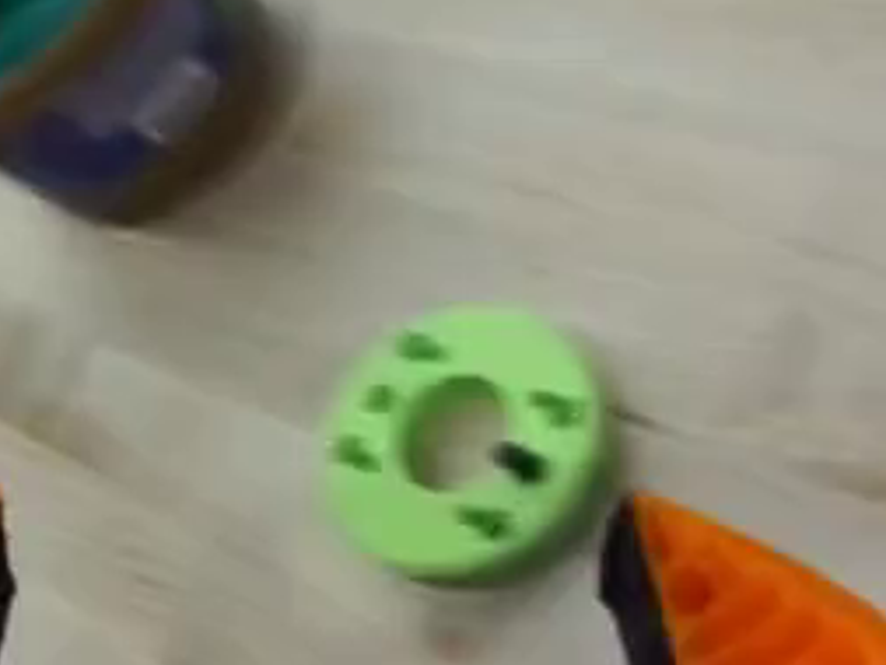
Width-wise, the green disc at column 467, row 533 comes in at 8.8 centimetres.
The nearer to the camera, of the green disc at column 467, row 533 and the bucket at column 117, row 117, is the green disc.
